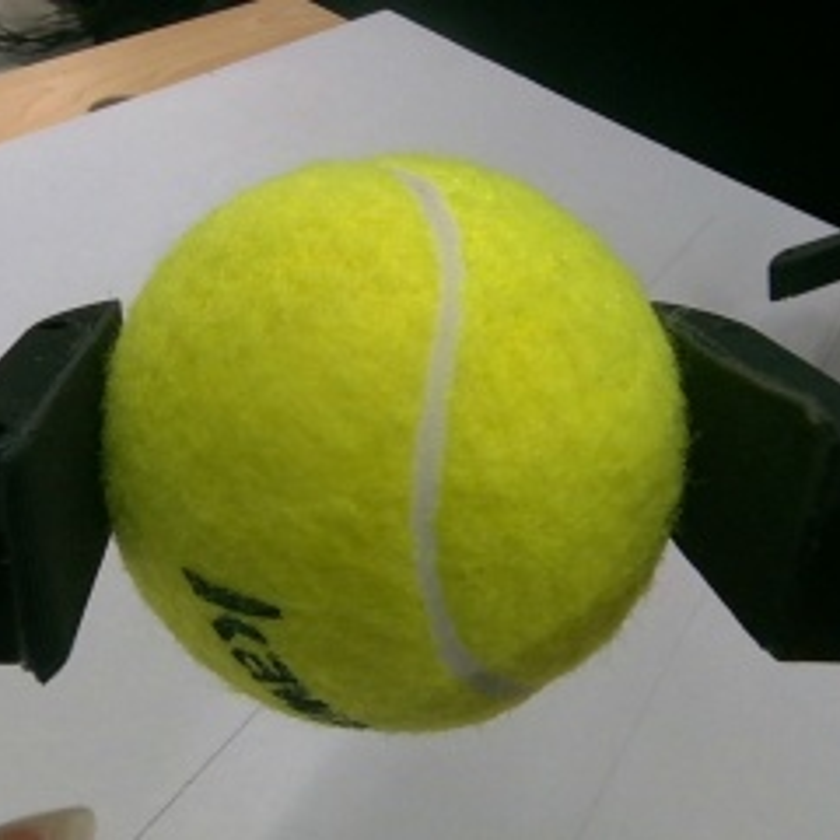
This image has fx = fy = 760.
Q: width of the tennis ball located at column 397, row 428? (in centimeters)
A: 5.5cm
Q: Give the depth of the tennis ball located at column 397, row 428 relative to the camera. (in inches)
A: 2.3in
